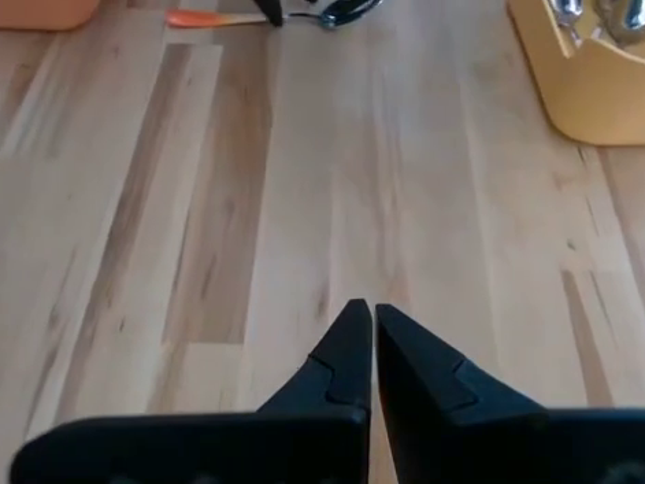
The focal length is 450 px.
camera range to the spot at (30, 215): 274 mm
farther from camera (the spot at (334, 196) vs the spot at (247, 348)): the spot at (334, 196)
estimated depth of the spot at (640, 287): 250 mm
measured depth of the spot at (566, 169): 288 mm
